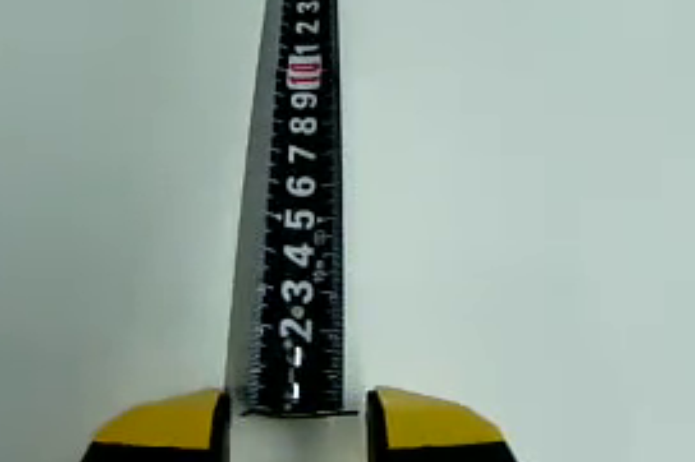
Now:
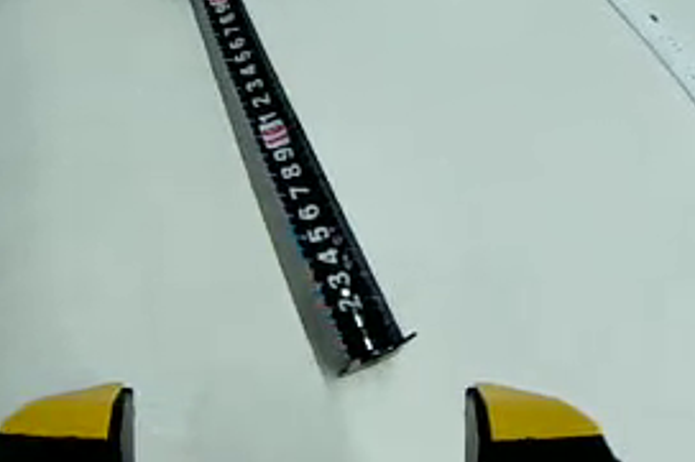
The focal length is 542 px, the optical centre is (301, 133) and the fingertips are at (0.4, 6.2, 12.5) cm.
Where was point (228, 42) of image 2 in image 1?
out of view
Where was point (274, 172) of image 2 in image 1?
[281, 119]
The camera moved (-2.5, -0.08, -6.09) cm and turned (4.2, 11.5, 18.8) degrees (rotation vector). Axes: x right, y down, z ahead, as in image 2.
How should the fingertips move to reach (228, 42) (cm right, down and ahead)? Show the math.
Same point in image 1: out of view, so can't triangulate
Depth ≈ 26.6 cm
Right of the camera = (x - centre x) * depth / focal length = (228 - 301) * 26.6 / 542 = -3.6 cm
Down from the camera = (y - centre y) * depth / focal length = (42 - 133) * 26.6 / 542 = -4.5 cm
From the fingertips = (right, down, depth) - fingertips = (-3.6, -4.5, 26.6) - (0.4, 6.2, 12.5) = (-4.0, -10.7, 14.1) cm
If I closed now, would that point be between the fingertips? no
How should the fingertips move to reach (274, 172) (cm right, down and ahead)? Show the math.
Same point in image 1: (281, 119)
Lens distortion: small
With the camera's turn undone = (281, 119) rotated by (-4.2, -11.5, -18.8) degrees = (175, 184)
Parallax in x = 175 - 274 = -99 px
Pixels from centre = 175 - 301 = -126 px
Depth = (focal length * move right - pixels from centre * move ahead) / parallax = (542 * (-2.5) - (-126) * (-6.09)) / (-99) = (-1355 - 767.34) / (-99) = -2122.34 / (-99) = 21.4 cm
Right of the camera = (x - centre x) * depth / focal length = (274 - 301) * 21.4 / 542 = -1.1 cm
Down from the camera = (y - centre y) * depth / focal length = (172 - 133) * 21.4 / 542 = 1.5 cm
From the fingertips = (right, down, depth) - fingertips = (-1.1, 1.5, 21.4) - (0.4, 6.2, 12.5) = (-1.5, -4.7, 8.9) cm
If I closed now, would that point be between the fingertips? no
